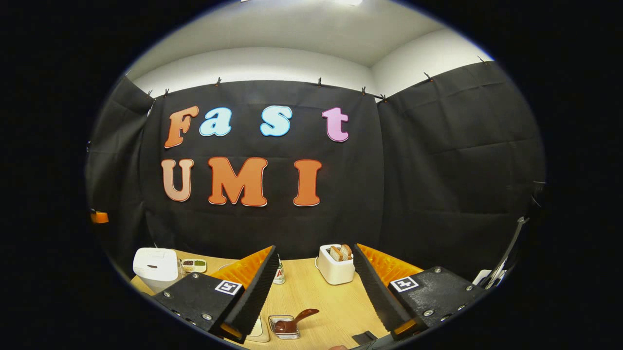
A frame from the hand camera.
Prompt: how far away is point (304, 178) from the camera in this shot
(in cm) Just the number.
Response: 89.2

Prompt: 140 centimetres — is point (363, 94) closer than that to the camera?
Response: Yes.

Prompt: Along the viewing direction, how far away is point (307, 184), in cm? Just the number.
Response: 89.5

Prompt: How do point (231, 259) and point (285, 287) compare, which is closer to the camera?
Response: point (285, 287)

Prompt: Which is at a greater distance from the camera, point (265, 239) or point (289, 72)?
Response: point (289, 72)

